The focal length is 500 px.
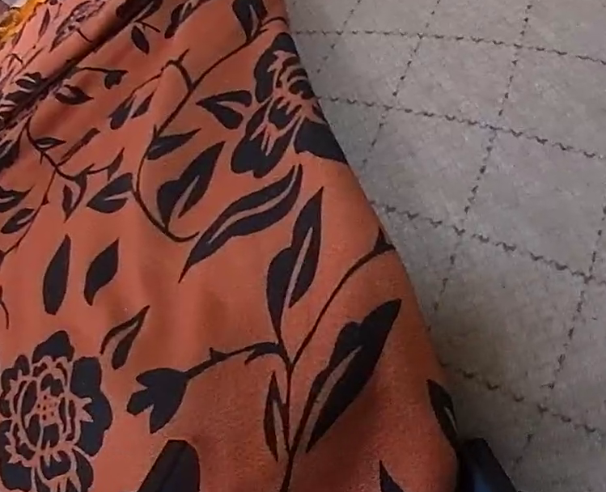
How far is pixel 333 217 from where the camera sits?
12.4cm

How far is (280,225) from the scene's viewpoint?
0.134 meters

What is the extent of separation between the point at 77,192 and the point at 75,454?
11.1cm

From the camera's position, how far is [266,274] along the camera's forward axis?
0.129 meters

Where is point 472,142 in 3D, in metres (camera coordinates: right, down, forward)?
(0.047, -0.030, 0.132)

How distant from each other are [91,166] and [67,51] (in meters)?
0.102

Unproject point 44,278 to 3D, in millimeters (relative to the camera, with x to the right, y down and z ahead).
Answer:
(-107, 11, 186)

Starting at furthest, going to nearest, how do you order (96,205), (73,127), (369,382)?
(73,127)
(96,205)
(369,382)

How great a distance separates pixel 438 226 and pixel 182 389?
0.267ft

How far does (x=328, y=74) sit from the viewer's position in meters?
0.170

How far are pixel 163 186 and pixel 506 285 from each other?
11.4cm

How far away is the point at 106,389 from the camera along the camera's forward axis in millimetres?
144

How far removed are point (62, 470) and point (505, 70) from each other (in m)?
0.193

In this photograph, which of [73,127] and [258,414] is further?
[73,127]

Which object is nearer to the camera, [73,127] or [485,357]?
[485,357]

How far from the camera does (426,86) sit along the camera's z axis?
147 mm

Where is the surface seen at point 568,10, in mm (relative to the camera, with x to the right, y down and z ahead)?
(85, -81, 134)

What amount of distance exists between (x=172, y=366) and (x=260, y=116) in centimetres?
8.3

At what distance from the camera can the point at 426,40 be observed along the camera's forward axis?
0.156m

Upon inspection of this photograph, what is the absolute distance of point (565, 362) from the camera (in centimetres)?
10.0

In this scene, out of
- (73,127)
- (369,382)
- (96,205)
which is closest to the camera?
(369,382)

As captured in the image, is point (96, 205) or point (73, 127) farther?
point (73, 127)

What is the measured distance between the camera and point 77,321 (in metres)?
0.165
